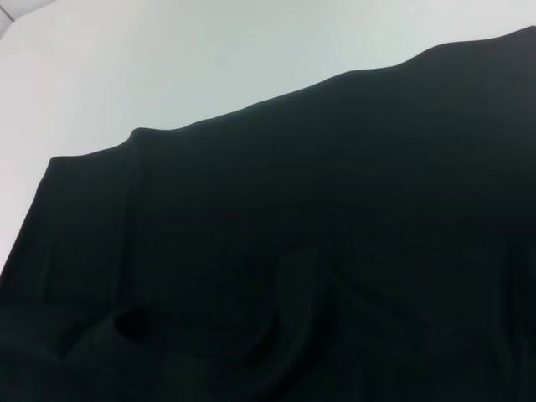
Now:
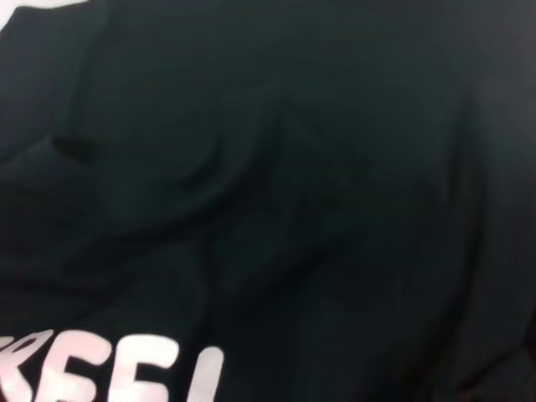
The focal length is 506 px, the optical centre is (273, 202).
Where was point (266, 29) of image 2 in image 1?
[297, 172]
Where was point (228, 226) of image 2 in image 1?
out of view
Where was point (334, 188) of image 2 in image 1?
[402, 355]
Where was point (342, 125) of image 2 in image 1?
[394, 279]
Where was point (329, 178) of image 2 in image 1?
[394, 343]
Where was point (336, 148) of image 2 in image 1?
[394, 307]
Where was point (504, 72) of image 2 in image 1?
out of view
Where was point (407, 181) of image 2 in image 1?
[475, 344]
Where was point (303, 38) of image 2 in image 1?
[335, 180]
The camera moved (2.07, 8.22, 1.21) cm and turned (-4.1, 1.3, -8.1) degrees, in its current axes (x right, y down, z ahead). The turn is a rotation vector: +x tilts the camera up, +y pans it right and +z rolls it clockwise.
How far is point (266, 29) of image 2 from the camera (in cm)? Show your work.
Same point in image 1: (297, 172)
Lens distortion: small
With the camera's turn undone = (297, 172) rotated by (4.1, -1.3, 8.1) degrees = (292, 139)
Disparity in y = 139 − 29 = 110 px
Pixels from centre = 139 − 202 = -63 px
Depth = (focal length × move down − pixels from centre × move ahead) / disparity = (506 × 8.22 − (-63) × 1.21) / 110 = (4159.32 − (-76.23)) / 110 = 4235.55 / 110 = 38.5 cm
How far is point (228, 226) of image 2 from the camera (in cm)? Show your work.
Same point in image 1: out of view, so can't triangulate
Depth ≈ 29.3 cm
